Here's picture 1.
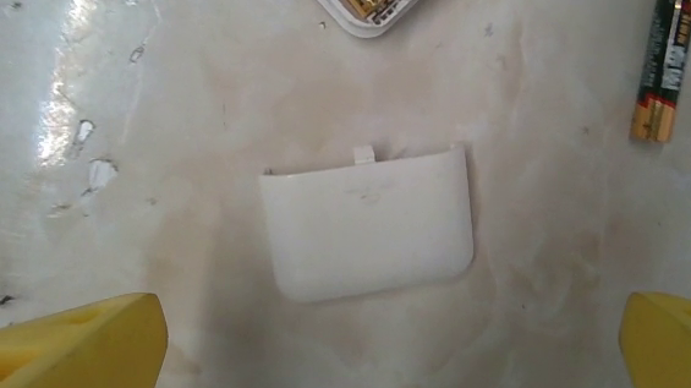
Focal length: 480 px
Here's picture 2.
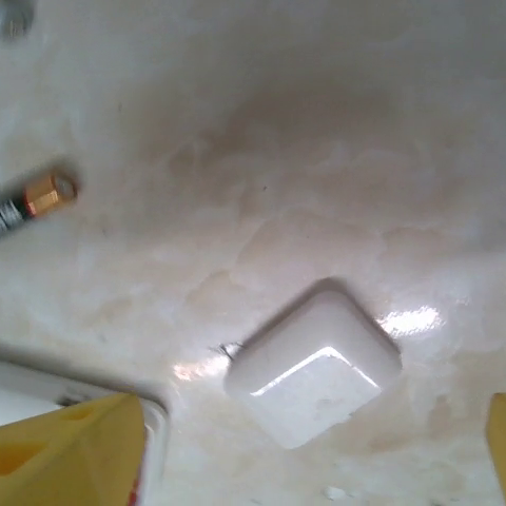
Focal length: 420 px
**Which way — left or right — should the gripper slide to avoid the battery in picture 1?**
left

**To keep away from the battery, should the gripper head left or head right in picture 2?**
right

